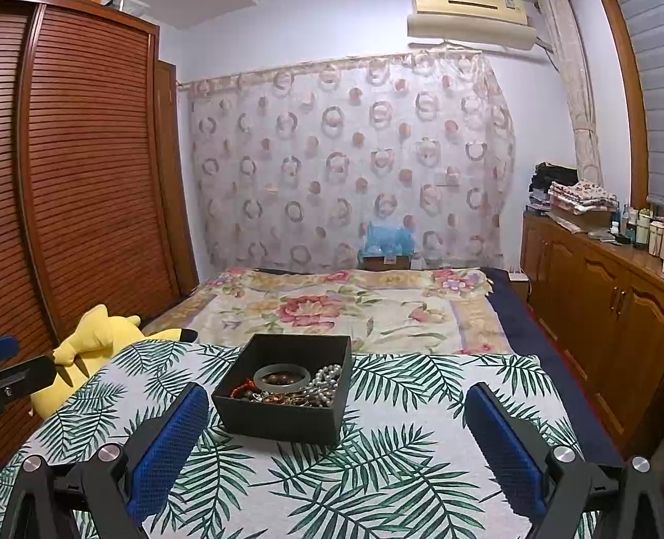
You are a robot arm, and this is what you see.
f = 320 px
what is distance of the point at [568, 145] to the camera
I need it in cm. 167.9
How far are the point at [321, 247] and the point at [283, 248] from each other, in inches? 11.1
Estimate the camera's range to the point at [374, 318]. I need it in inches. 44.9
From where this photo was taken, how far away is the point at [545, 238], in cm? 162.7
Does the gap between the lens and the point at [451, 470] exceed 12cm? Yes
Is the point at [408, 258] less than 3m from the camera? Yes
